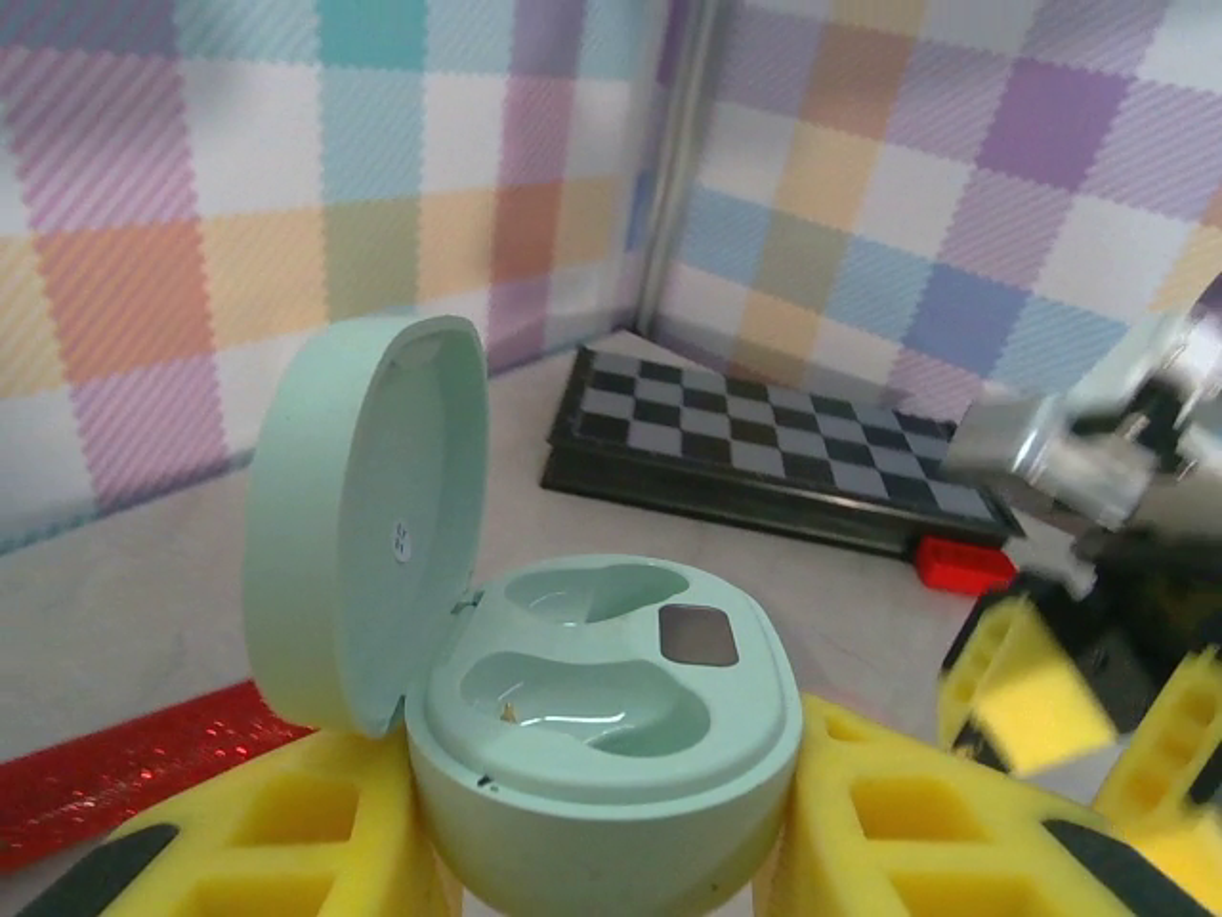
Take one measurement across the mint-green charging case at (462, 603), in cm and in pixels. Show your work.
Real span ≈ 5.7 cm
Edge pixels: (268, 413), (745, 881)
Span in the image = √((745 - 268)² + (881 - 413)²) = 668 px
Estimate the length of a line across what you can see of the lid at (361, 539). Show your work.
Real span ≈ 3.7 cm
Edge pixels: (348, 731), (378, 315)
Span in the image = √((378 - 348)² + (731 - 315)²) = 417 px
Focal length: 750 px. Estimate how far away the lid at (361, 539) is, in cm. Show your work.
Depth = focal length × real span / span in the image = 750 × 3.7 / 417 = 6.7 cm
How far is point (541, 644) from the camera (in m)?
0.082
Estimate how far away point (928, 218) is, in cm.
70.1
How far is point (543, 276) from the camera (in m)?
0.746
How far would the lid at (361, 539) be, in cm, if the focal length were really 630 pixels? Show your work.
Depth = focal length × real span / span in the image = 630 × 3.7 / 417 = 5.6 cm
